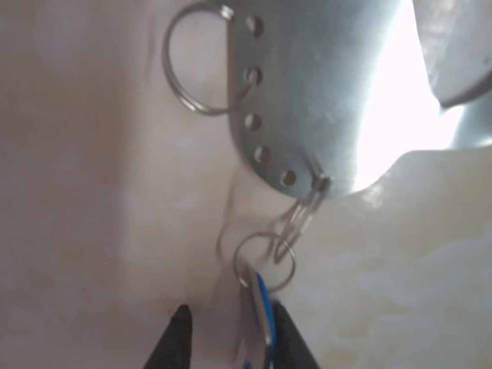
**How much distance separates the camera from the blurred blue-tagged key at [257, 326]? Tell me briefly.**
3.2 in or so.

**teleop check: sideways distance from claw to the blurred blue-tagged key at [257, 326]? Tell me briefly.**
Approximately 0.4 in to the right.

